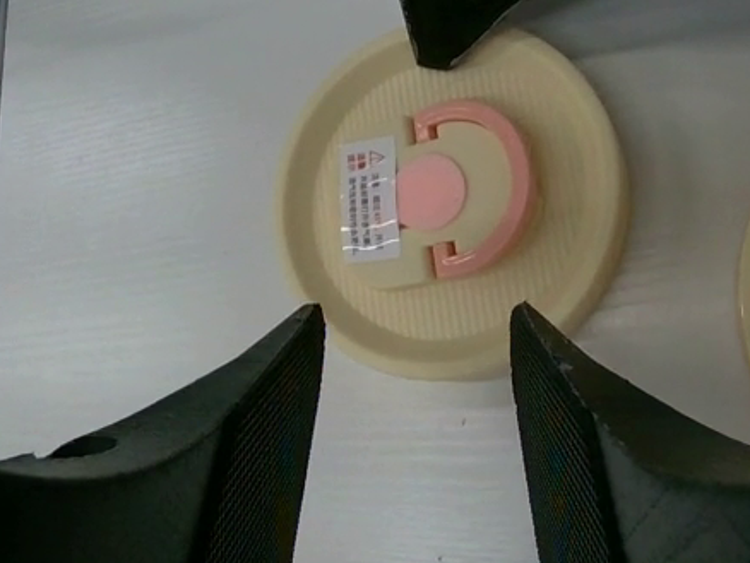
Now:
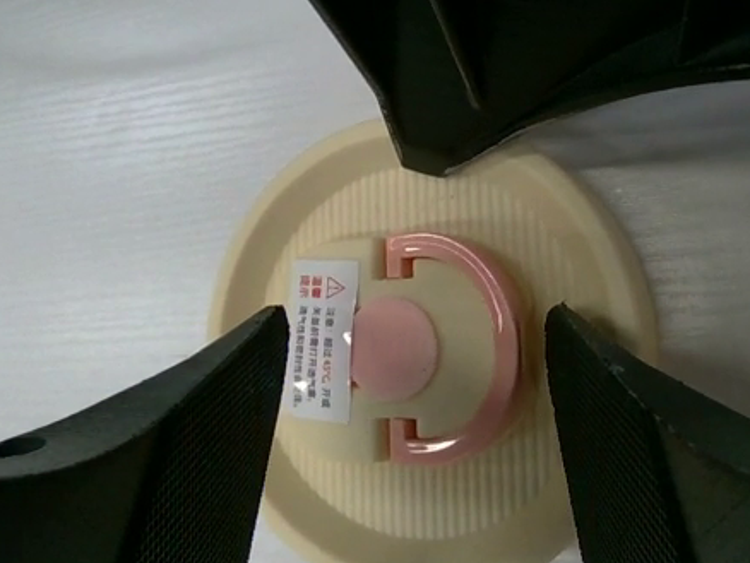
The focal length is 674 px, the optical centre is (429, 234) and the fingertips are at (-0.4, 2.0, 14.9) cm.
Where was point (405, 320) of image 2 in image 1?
[436, 169]
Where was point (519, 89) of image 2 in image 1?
out of view
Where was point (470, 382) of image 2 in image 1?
[492, 205]
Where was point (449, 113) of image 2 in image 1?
[453, 9]
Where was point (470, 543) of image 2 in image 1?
[496, 332]
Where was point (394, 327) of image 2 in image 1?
[429, 176]
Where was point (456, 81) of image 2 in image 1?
out of view
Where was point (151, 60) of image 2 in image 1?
[187, 20]
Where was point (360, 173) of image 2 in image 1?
[384, 76]
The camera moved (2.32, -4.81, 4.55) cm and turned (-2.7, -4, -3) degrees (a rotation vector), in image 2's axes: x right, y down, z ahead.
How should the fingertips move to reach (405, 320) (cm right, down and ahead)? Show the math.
In image 1: (436, 169)
Lens distortion: small
With the camera's turn undone = (436, 169) rotated by (2.7, 4, 3) degrees = (488, 138)
Parallax in y = 138 - 320 = -182 px
Pixels from centre = 138 - 234 = -96 px
Depth = (focal length * move down - pixels from centre * move ahead) / parallax = (674 * (-4.81) - (-96) * 4.55) / (-182) = (-3241.94 - (-436.8)) / (-182) = -2805.14 / (-182) = 15.4 cm
Right of the camera = (x - centre x) * depth / focal length = (405 - 429) * 15.4 / 674 = -0.5 cm
Down from the camera = (y - centre y) * depth / focal length = (320 - 234) * 15.4 / 674 = 2.0 cm
Offset = (right, down, depth) - fingertips = (-0.5, 2.0, 15.4) - (-0.4, 2.0, 14.9) = (-0.1, 0.0, 0.5) cm
Is that point where the fingertips would close? yes
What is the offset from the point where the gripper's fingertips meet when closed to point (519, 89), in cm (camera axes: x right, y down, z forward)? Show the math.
In image 1: out of view, so can't triangulate
Depth by eye ~ 13.1 cm
Right of the camera = (x - centre x) * depth / focal length = (519 - 429) * 13.1 / 674 = 1.7 cm
Down from the camera = (y - centre y) * depth / focal length = (89 - 234) * 13.1 / 674 = -2.8 cm
Offset = (right, down, depth) - fingertips = (1.7, -2.8, 13.1) - (-0.4, 2.0, 14.9) = (2.1, -4.8, -1.8) cm
Is that point where the fingertips would close? no
